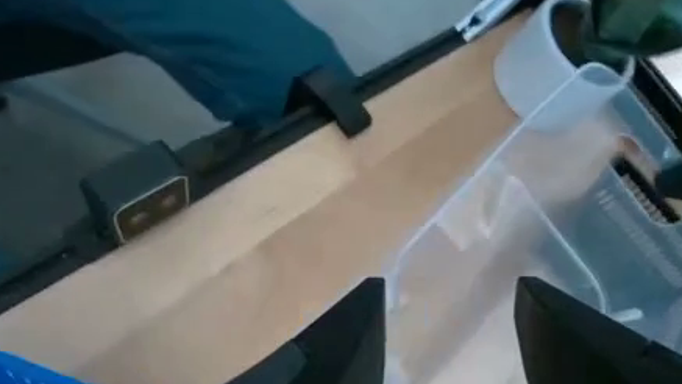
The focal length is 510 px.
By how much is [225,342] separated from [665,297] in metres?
0.363

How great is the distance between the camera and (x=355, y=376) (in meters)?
0.070

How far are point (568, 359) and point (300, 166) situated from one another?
0.982ft

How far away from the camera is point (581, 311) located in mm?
81

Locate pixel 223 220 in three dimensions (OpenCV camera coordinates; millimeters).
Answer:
(-73, 19, 332)

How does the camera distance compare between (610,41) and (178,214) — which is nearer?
(178,214)

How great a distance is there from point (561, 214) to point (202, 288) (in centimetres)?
29.4

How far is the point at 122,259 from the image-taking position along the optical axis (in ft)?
1.003

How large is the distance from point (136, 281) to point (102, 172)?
0.230ft

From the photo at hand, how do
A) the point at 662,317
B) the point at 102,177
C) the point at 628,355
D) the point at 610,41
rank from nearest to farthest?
the point at 628,355 → the point at 102,177 → the point at 610,41 → the point at 662,317

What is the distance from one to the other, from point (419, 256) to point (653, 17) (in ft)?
0.743

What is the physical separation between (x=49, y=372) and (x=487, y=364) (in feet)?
0.846

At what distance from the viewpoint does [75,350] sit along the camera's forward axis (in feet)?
0.920

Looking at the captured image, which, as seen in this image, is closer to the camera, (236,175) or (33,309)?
(33,309)

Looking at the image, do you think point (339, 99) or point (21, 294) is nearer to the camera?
point (21, 294)

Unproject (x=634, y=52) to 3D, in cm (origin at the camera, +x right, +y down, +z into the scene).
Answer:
(21.5, -10.3, 35.0)

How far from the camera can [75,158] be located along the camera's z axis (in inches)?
35.65

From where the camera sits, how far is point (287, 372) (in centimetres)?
6.4

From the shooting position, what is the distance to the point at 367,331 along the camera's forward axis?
7.8 centimetres

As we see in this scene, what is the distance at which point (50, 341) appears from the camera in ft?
0.916

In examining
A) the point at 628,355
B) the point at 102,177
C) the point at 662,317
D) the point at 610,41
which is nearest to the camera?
the point at 628,355

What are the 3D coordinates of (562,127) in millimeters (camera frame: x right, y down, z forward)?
(204, -60, 447)

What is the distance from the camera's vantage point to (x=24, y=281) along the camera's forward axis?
0.287 meters
